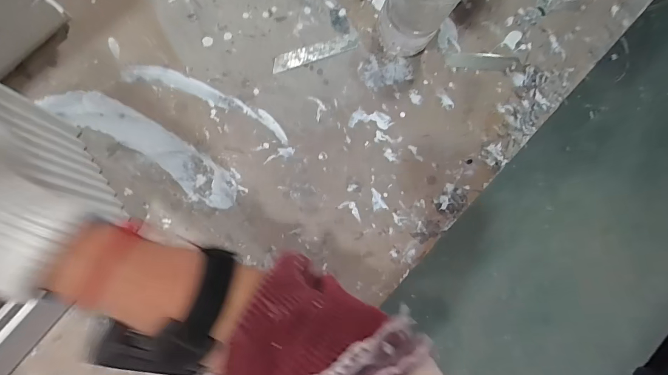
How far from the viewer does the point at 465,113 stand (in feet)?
1.32

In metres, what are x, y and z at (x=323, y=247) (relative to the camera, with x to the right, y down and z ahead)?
(-0.010, 0.062, 0.364)

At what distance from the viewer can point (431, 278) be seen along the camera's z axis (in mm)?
1354

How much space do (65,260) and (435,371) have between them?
0.668ft

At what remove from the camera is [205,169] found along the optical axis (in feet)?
1.16

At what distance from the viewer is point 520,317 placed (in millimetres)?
1351

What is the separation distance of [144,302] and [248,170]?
0.647ft

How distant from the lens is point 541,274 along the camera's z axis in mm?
1359

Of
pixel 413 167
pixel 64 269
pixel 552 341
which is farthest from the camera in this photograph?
pixel 552 341

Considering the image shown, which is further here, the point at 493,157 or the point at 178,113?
the point at 493,157

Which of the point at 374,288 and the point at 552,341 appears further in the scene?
the point at 552,341

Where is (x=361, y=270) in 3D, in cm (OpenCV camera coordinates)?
(2.8, 8.7, 36.8)

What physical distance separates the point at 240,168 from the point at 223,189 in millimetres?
26

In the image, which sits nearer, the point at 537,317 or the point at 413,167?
the point at 413,167

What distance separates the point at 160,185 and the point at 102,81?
0.381 ft

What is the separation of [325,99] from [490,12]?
0.23m

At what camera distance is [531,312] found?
135.7cm

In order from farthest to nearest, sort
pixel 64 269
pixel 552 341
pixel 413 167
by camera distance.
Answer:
pixel 552 341
pixel 413 167
pixel 64 269

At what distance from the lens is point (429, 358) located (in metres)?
0.21

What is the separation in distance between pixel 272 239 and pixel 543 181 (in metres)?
1.28

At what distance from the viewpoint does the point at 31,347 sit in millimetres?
319

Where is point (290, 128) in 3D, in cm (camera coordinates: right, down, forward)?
(-4.6, -6.2, 37.0)

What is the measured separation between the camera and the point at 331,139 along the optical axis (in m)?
0.38
